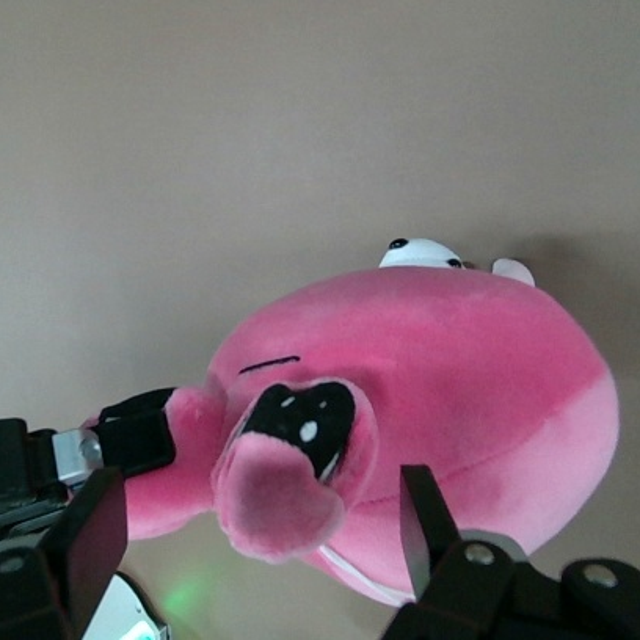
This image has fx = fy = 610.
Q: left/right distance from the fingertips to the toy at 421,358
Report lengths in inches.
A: right by 2.0 in
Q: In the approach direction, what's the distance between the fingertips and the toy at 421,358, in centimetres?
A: 4.4 cm
